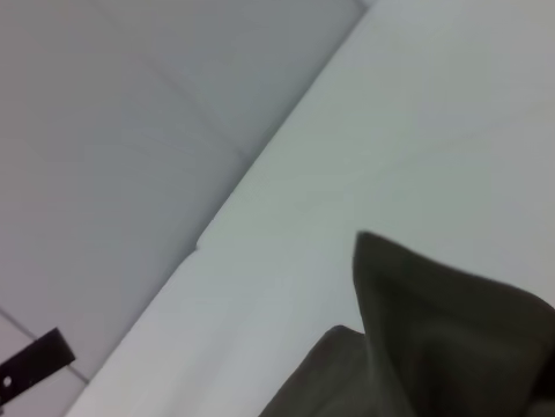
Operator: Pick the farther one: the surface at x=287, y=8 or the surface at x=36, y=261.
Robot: the surface at x=287, y=8
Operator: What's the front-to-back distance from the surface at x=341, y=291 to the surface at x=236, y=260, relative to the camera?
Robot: 254 mm
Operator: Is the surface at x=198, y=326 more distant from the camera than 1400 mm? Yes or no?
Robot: no
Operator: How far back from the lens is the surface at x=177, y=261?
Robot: 956 mm
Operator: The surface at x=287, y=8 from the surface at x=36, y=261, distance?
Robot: 605 mm
